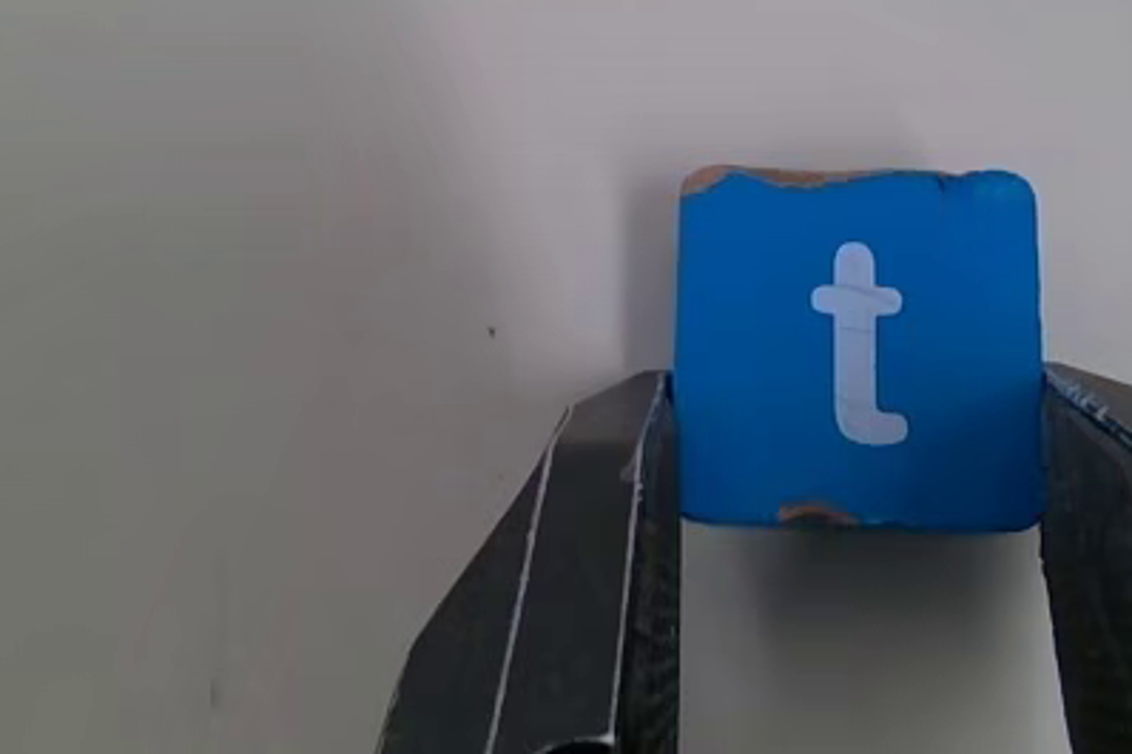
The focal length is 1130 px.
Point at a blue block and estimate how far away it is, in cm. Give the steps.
Location: (857, 379)
Opposite edges: (678, 348), (1039, 352)
Size in the image = sqrt((1039 - 678)^2 + (352 - 348)^2) = 361 px
Physical size ≈ 3.1 cm
Depth = focal length * physical size / size in the image = 1130 * 3.1 / 361 = 9.7 cm
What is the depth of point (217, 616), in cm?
10.1
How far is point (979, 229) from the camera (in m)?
0.097
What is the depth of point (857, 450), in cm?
9.2
